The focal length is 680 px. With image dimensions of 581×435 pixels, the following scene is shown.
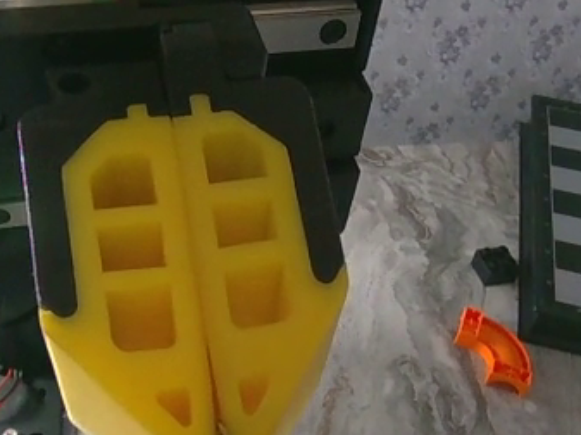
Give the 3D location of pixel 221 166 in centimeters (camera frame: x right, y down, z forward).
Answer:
(-1.3, -0.9, 12.2)

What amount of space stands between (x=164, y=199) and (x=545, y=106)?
0.798m

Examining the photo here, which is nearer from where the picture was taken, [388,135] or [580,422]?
[580,422]

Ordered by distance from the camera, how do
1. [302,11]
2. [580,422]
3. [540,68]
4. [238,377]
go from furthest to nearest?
1. [540,68]
2. [580,422]
3. [302,11]
4. [238,377]

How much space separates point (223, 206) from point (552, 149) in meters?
0.720

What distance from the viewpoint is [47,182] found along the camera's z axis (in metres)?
0.110

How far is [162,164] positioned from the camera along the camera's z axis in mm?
114

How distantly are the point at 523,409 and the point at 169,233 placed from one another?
0.514 metres

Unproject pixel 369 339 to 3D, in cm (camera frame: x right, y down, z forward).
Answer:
(6.8, 10.7, 59.1)

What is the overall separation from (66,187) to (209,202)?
2.4 centimetres

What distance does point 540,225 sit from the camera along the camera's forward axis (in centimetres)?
67.3

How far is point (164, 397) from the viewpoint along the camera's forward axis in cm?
10.1

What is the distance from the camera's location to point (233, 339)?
0.105 metres

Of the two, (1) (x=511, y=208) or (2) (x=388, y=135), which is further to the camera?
(2) (x=388, y=135)

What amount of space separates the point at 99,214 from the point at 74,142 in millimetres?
15

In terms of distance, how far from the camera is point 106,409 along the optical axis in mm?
102

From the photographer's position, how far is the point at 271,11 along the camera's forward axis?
146 mm

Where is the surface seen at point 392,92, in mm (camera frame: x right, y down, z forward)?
(119, -148, 834)

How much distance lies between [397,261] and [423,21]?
0.286 m

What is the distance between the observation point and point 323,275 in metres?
0.112

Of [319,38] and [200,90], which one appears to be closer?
[200,90]

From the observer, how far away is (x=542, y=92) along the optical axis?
0.886m

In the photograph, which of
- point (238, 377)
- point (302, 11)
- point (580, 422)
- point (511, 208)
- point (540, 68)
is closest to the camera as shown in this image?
point (238, 377)
